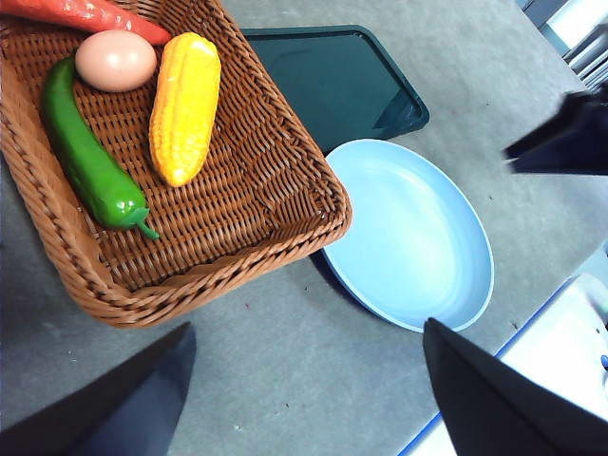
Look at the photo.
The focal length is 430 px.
The point at (195,385) sits 277 mm from the camera.
From the viewpoint of this photo, the green pepper at (90,157) is 275 mm away.
Looking through the camera, the brown wicker basket at (276,203) is about 352 mm away.
Depth comparison of the corn at (185,105) and the point at (33,382): the farther is the corn at (185,105).
The 3D distance between the corn at (185,105) and the brown wicker basket at (276,203) comes to 101 mm.
Relative to the camera, the point at (351,195) sits at a depth of 416 mm.
